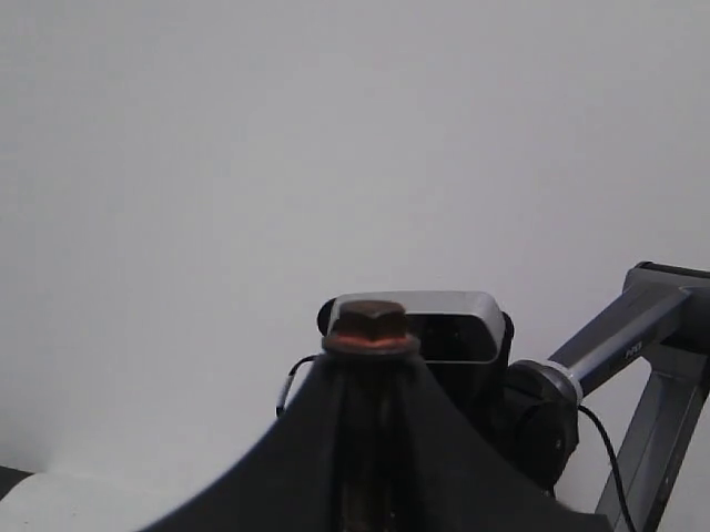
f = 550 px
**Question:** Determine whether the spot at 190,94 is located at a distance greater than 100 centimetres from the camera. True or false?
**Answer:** False.

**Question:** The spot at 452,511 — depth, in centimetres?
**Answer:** Around 6.4 centimetres.

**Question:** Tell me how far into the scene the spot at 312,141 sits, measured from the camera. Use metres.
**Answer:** The depth is 0.641 metres.

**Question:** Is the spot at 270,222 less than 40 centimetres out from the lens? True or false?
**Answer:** False.

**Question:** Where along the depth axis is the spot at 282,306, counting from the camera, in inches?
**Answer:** Roughly 26.5 inches from the viewpoint.

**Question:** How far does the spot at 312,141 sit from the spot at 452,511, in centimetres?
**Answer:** Close to 59.9 centimetres.

